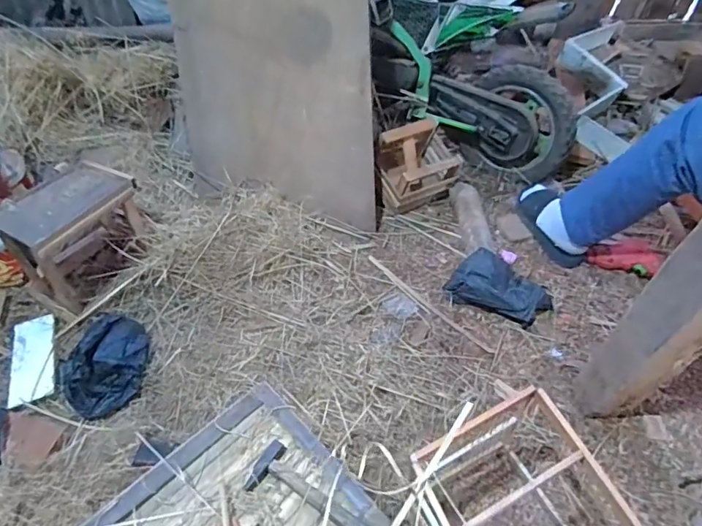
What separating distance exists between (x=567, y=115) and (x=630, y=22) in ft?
3.215

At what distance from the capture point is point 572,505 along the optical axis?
0.906 metres

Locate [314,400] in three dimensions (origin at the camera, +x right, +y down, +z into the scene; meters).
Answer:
(-0.077, 0.287, 1.026)

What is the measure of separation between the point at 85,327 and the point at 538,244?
1.189 m

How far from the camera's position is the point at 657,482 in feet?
3.020

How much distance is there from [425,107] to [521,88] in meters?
0.297

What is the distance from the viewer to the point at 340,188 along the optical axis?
1387 mm

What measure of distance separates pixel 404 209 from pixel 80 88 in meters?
1.100

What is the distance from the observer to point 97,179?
1159 millimetres

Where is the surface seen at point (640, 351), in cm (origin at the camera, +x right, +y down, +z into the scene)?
(46.8, 14.2, 79.6)

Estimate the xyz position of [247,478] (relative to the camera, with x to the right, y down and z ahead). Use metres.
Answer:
(-0.132, 0.275, 0.630)

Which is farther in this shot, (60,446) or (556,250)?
(556,250)

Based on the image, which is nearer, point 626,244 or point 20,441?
point 20,441

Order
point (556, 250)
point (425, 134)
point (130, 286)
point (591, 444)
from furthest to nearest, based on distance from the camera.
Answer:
point (425, 134)
point (556, 250)
point (130, 286)
point (591, 444)

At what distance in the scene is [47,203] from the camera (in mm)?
1104

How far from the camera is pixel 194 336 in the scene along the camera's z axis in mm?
1178

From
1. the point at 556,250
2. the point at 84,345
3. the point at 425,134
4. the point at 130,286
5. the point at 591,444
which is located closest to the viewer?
the point at 591,444

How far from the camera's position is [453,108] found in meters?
1.558

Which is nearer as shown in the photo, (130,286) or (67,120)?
(130,286)

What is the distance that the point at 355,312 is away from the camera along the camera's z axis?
125.0cm

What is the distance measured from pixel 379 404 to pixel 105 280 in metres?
0.781

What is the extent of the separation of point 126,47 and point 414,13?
3.263 ft

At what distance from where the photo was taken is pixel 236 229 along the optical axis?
49.85 inches
